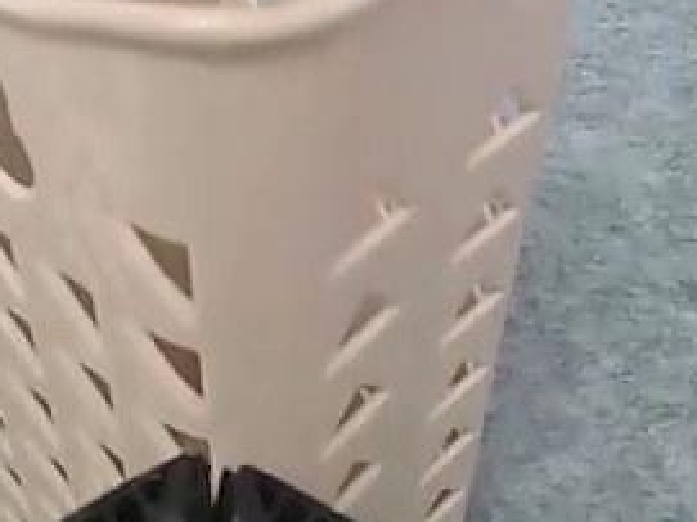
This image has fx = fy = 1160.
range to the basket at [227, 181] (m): 0.113
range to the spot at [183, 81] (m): 0.105
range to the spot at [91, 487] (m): 0.173
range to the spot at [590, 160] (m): 0.349
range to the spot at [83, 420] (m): 0.161
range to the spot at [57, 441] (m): 0.172
